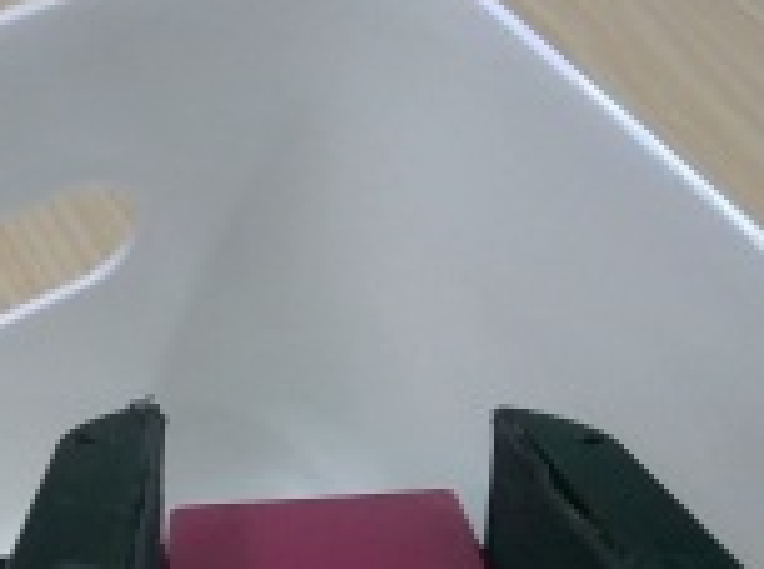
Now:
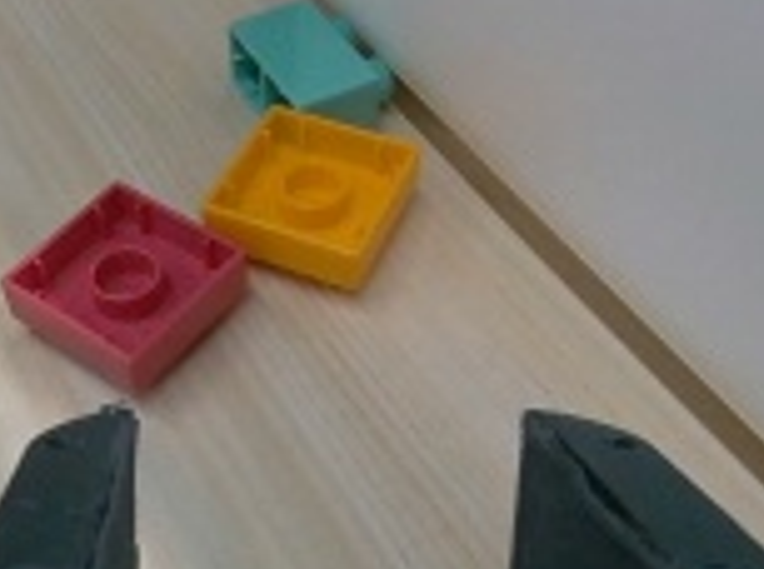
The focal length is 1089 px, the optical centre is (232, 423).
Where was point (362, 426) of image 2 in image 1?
out of view
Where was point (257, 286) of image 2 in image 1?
out of view
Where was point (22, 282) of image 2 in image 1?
out of view
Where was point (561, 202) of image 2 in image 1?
out of view
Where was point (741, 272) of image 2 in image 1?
out of view
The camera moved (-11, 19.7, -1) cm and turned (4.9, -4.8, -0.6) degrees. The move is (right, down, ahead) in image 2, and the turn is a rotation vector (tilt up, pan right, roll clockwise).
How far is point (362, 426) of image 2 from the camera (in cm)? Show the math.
Same point in image 1: out of view, so can't triangulate
Depth: about 18.8 cm
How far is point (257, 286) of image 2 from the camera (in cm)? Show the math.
Same point in image 1: out of view, so can't triangulate
Depth: about 20.7 cm
